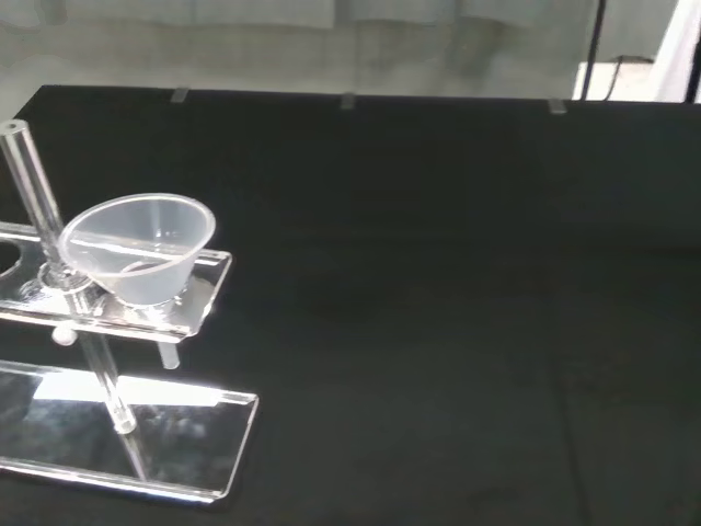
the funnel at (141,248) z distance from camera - 416 millimeters
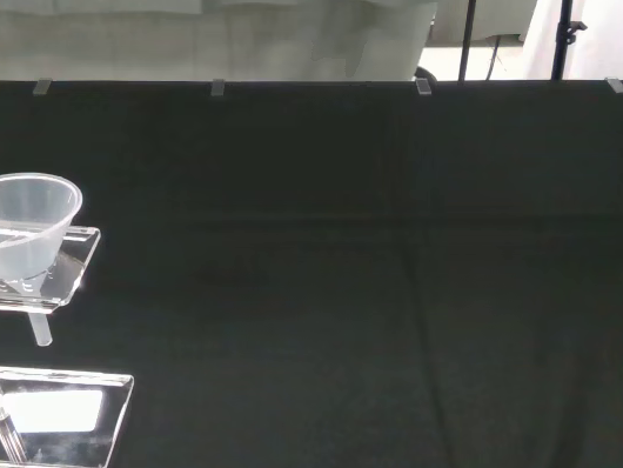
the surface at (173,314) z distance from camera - 681 millimeters
